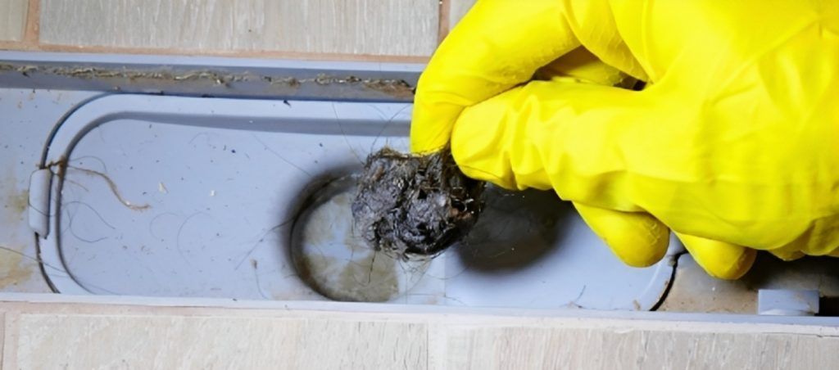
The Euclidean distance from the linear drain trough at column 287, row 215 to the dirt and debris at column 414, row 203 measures 2.6 inches.
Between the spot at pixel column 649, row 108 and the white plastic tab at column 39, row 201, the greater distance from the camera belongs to the white plastic tab at column 39, row 201.
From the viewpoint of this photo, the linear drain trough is 17.8 inches away.
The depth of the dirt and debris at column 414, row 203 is 15.9 inches.
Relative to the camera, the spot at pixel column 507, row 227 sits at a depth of 17.5 inches.
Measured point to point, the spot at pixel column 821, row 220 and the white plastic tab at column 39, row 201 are 10.3 inches apart.
